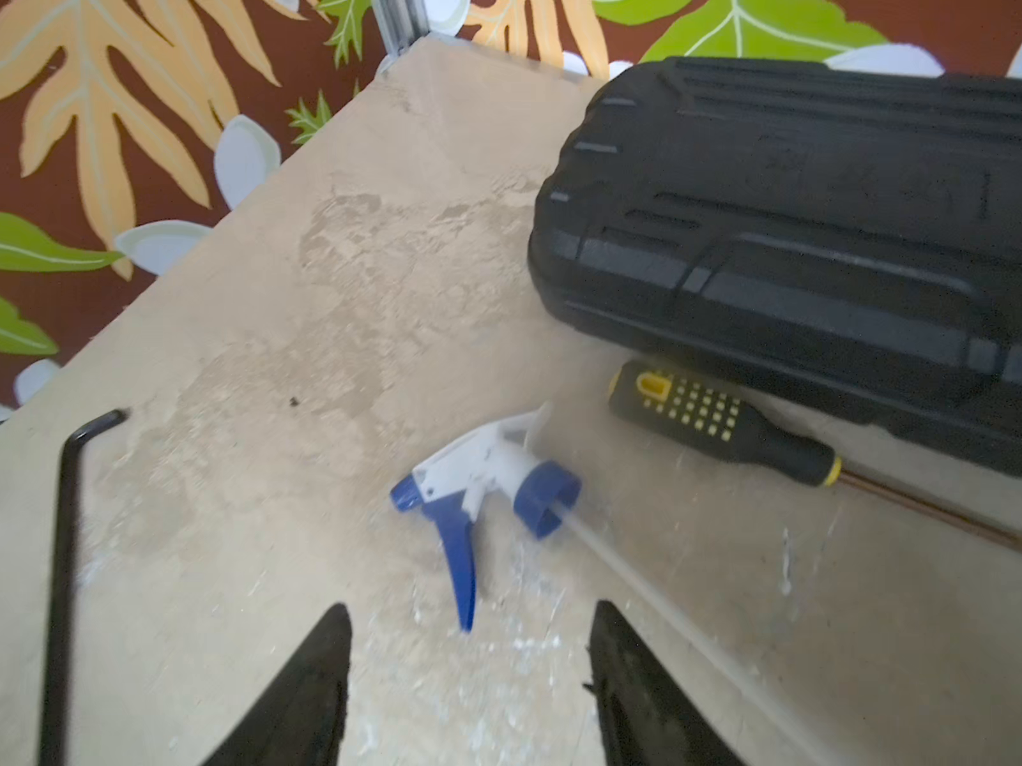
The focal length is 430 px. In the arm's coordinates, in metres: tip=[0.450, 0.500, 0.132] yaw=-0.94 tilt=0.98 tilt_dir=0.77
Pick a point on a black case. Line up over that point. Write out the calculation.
Black case: pixel (812, 230)
Spot straight below the gripper: (517, 632)
Error right in the image ≈ 0.126 m
Error up in the image ≈ 0.128 m
Image right, in the arm's axes = (cos(yaw), sin(yaw)) = (cos(-0.94), sin(-0.94)) = (0.590, -0.808)
Image up, in the arm's axes = (-sin(yaw), cos(yaw)) = (0.808, 0.590)
Move = error right × image right + error up × image up = 0.126 × (0.590, -0.808) + 0.128 × (0.808, 0.590) = (0.178, -0.026) m
Target = tip + move = (0.450, 0.500) + (0.178, -0.026) = (0.628, 0.474) m
Length of the move = √(0.178² + (-0.026)²) = 0.180 m
Lined up to begin with (within 0.02 m)? 0.180 ≥ 0.02, so no
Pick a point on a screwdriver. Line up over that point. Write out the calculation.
Screwdriver: pixel (658, 400)
Spot straight below the gripper: (517, 632)
Error right in the image ≈ 0.070 m
Error up in the image ≈ 0.087 m
Image right, in the arm's axes = (cos(yaw), sin(yaw)) = (cos(-0.94), sin(-0.94)) = (0.590, -0.808)
Image up, in the arm's axes = (-sin(yaw), cos(yaw)) = (0.808, 0.590)
Move = error right × image right + error up × image up = 0.070 × (0.590, -0.808) + 0.087 × (0.808, 0.590) = (0.112, -0.005) m
Target = tip + move = (0.450, 0.500) + (0.112, -0.005) = (0.562, 0.495) m
Length of the move = √(0.112² + (-0.005)²) = 0.112 m
Lined up to begin with (within 0.02 m)? 0.112 ≥ 0.02, so no
